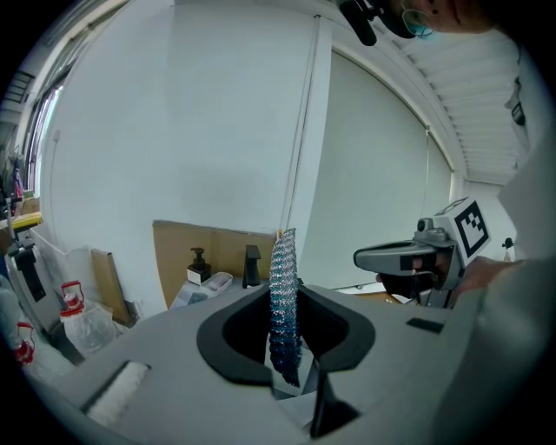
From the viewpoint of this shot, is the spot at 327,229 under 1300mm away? Yes
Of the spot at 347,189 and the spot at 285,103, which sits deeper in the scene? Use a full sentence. Given the spot at 347,189 and the spot at 285,103, the farther one from the lens is the spot at 347,189.
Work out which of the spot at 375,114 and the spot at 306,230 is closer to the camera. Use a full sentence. When the spot at 375,114 and the spot at 306,230 are compared by distance to the camera, the closer is the spot at 306,230.
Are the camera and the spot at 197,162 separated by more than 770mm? No
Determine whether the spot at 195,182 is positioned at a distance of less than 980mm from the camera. Yes
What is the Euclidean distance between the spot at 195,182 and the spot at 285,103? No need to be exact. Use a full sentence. From the spot at 195,182 to the spot at 285,103 it is 551mm.
